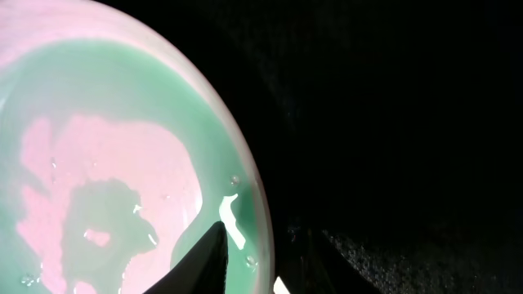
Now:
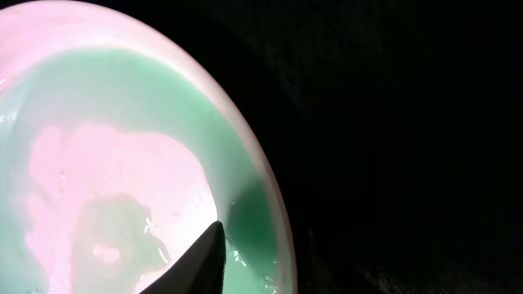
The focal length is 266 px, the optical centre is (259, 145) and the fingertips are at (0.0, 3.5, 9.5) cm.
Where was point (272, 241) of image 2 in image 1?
[252, 221]
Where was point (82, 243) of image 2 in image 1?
[72, 227]
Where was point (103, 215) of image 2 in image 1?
[93, 199]
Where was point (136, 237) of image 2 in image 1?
[125, 220]
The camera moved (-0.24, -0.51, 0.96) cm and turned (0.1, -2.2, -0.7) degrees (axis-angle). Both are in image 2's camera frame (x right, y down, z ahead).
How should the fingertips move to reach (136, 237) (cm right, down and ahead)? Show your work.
In image 1: (125, 220)
Lens distortion: small
Without the rotation = (125, 220) rotated by (-0.1, 2.2, 0.7) degrees = (137, 218)
Parallax in y = 218 − 237 = -19 px
Pixels from centre = 218 − 145 = 73 px
Depth = (focal length × move down − pixels from centre × move ahead) ÷ parallax = (266 × (-0.51) − 73 × 0.96) ÷ (-19) = (-135.66 − 70.08) ÷ (-19) = -205.74 ÷ (-19) = 10.8 cm
Right of the camera = (x − centre x) × depth ÷ focal length = (136 − 259) × 10.8 ÷ 266 = -5.0 cm
Down from the camera = (y − centre y) × depth ÷ focal length = (237 − 145) × 10.8 ÷ 266 = 3.7 cm
From the fingertips = (right, down, depth) − fingertips = (-5.0, 3.7, 10.8) − (0.0, 3.5, 9.5) = (-5.0, 0.2, 1.3) cm
Would closing now pinch that exact spot? no
